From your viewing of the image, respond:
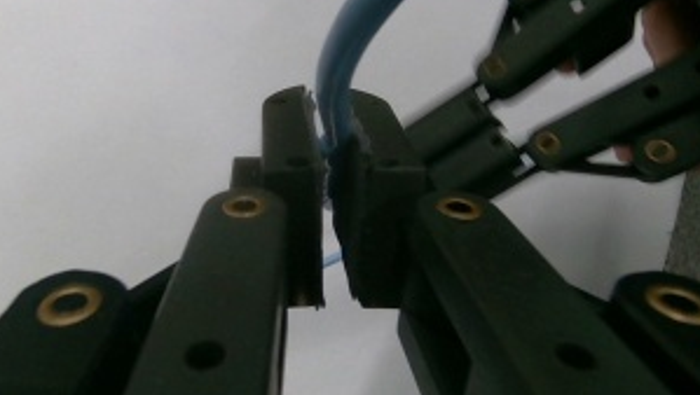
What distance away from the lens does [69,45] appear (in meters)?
0.314

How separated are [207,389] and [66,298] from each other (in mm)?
26

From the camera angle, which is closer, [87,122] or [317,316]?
[317,316]

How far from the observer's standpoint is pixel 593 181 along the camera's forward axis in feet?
1.066

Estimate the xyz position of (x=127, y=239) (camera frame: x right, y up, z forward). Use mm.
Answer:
(-115, -22, 252)

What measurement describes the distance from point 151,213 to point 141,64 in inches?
4.46

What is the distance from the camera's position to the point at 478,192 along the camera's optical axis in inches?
5.64

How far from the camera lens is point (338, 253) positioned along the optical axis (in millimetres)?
268

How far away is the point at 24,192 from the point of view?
0.256 m

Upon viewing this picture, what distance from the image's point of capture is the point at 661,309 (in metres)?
0.067

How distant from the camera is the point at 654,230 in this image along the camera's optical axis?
31.2 centimetres

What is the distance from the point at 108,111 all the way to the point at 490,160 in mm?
244

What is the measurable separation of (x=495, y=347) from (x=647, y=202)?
0.309m

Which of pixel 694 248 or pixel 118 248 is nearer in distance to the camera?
pixel 118 248

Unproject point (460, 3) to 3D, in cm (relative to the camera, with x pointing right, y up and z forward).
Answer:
(8.4, 15.1, 40.1)

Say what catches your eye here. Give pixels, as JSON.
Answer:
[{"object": "blue cable", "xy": [359, 50]}]

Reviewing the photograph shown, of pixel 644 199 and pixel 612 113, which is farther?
pixel 644 199

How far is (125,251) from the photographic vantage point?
0.817ft
